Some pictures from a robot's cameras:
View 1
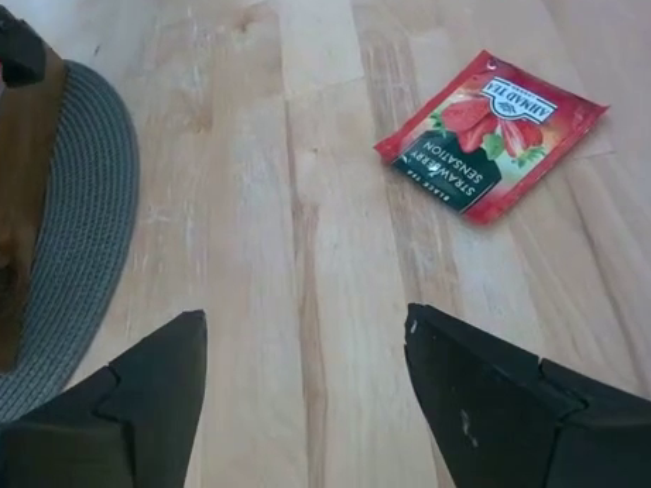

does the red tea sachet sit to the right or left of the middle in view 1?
right
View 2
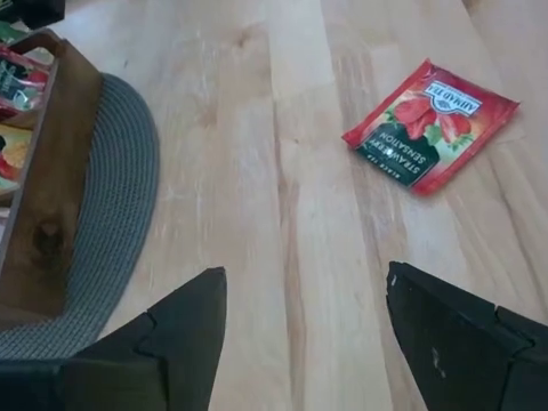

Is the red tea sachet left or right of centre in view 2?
right
